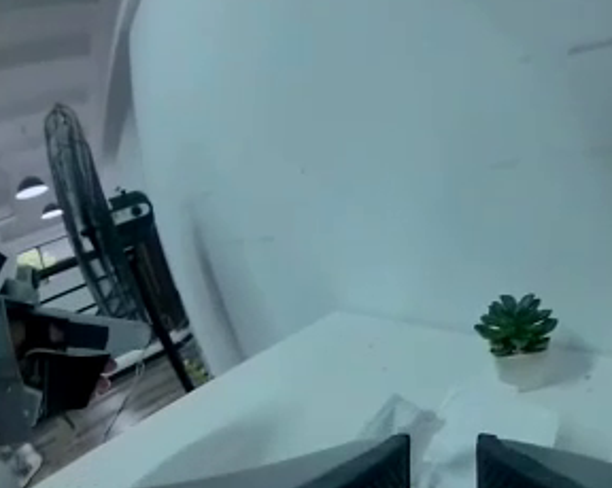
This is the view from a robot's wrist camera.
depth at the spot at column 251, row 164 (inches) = 28
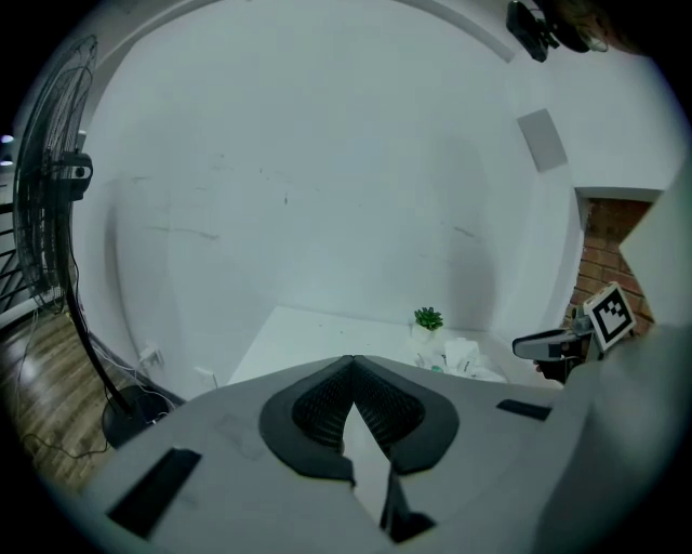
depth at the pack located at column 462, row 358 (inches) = 10
